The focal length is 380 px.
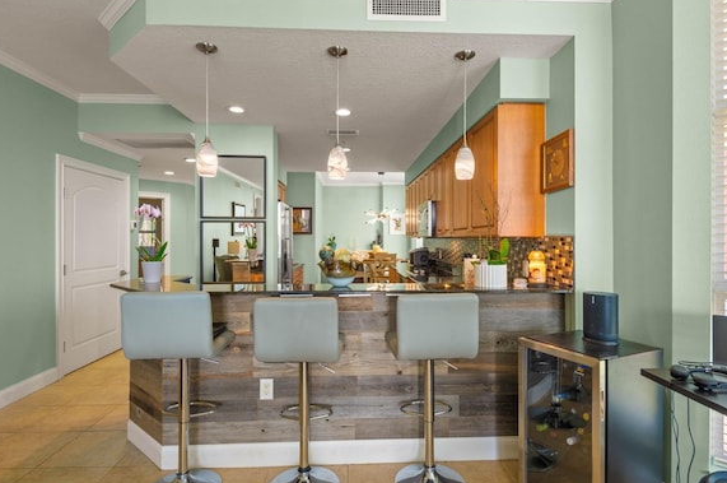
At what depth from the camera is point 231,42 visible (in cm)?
235

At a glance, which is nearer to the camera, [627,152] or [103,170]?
[627,152]

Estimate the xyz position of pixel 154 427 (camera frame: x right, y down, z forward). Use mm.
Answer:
(-1326, 1183, 2416)

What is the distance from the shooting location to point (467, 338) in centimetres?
195

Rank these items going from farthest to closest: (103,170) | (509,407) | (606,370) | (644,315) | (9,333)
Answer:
(103,170) → (9,333) → (509,407) → (644,315) → (606,370)

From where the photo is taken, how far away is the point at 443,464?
2349 millimetres

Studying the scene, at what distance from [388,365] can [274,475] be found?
0.94m

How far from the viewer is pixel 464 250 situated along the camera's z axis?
15.5ft

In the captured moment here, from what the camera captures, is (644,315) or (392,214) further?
(392,214)

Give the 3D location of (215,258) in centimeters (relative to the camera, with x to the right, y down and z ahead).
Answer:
(-161, 18, 416)

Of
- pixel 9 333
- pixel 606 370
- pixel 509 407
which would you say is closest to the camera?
pixel 606 370

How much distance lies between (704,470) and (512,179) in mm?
1839

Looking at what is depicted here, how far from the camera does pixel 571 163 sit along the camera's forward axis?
2256 millimetres

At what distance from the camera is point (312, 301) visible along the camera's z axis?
1.87 m

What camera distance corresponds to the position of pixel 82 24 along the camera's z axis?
259 centimetres

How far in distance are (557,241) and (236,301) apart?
2126 millimetres

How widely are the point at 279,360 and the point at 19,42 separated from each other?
10.3 ft

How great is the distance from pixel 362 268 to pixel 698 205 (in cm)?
482

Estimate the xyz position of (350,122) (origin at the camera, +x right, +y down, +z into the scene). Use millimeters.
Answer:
(-128, -1225, 3938)

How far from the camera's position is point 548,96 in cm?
255

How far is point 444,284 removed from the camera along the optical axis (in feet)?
8.94

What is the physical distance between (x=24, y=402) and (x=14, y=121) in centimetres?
239
